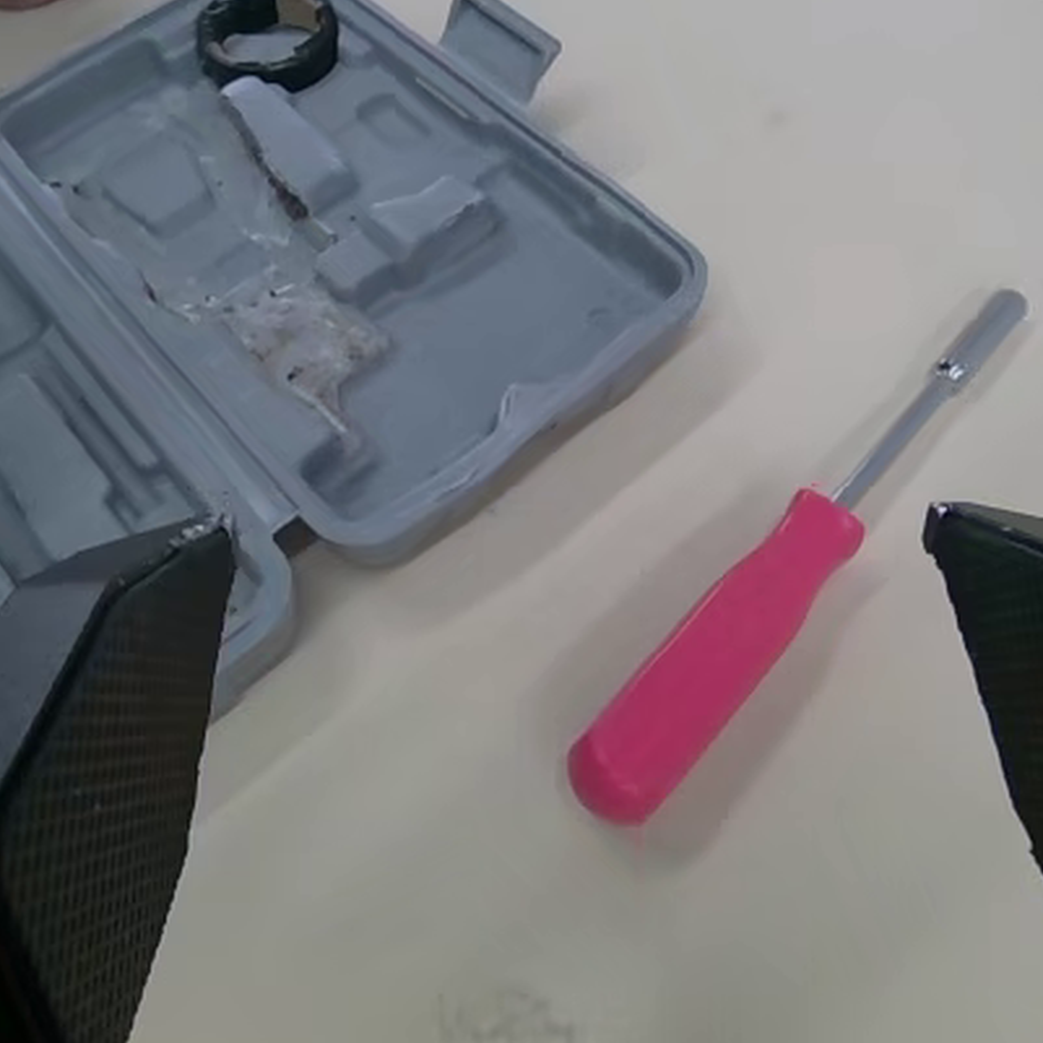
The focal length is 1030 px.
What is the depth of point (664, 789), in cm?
19.8
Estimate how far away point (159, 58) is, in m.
0.324
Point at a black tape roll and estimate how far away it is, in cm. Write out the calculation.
Pixel: (256, 9)
Edges: (196, 31), (336, 42)
Size in pixels = √((336 − 196)² + (42 − 31)²) = 140 px
Physical size ≈ 4.5 cm
Depth = focal length × physical size ÷ size in pixels = 1030 × 4.5 ÷ 140 = 33.1 cm
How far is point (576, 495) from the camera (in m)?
0.247
